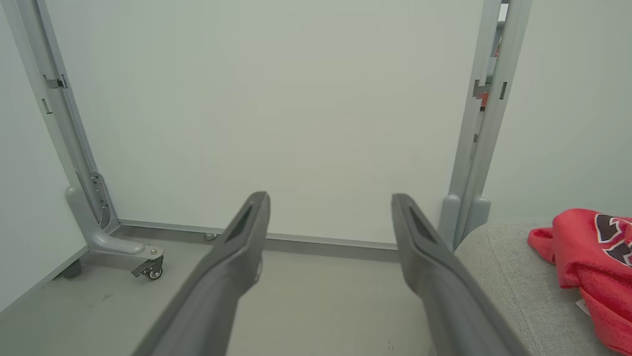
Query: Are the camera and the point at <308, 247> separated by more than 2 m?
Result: No
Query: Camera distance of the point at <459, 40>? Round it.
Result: 56 cm or so.
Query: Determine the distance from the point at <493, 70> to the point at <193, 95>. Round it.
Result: I'd say 63 cm.
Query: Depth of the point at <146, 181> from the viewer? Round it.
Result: 81 cm or so.
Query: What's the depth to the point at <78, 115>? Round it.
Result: It's about 76 cm away.
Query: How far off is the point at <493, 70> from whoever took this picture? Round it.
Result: It's about 57 cm away.
